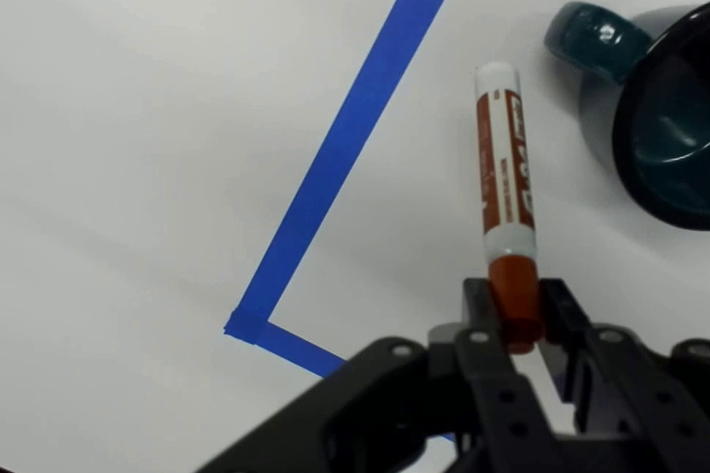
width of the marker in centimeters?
1.7 cm
